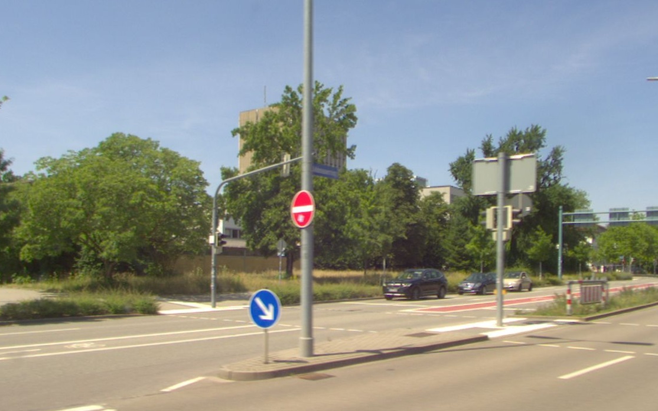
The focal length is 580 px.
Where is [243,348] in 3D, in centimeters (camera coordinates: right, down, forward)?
(-179, 287, 1187)

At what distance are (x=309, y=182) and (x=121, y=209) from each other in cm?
1662

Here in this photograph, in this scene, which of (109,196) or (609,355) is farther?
(109,196)

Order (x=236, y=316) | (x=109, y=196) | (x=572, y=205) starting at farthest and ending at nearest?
(x=572, y=205) → (x=109, y=196) → (x=236, y=316)

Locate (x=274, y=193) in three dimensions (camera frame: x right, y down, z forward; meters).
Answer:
(-4.18, -0.83, 44.27)

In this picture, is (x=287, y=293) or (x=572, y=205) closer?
(x=287, y=293)

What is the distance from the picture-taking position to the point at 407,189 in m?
60.2

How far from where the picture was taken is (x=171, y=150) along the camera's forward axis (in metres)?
29.0

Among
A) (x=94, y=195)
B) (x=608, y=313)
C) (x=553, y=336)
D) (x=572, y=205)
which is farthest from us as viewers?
(x=572, y=205)

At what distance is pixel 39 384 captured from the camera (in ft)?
25.5

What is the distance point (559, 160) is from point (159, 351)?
236 ft

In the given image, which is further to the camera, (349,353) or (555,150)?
(555,150)

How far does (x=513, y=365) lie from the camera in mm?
9360

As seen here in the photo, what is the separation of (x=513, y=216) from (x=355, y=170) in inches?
1071

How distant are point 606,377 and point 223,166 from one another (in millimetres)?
34232

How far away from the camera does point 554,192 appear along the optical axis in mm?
72343

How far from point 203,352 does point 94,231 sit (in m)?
24.5

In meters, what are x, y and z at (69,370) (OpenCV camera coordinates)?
(-4.18, 2.55, 8.99)

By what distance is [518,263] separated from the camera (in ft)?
244

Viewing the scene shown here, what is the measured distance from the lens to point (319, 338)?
45.2 ft

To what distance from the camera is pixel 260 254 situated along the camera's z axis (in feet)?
147

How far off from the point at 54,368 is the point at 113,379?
182 centimetres

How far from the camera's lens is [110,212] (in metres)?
27.7
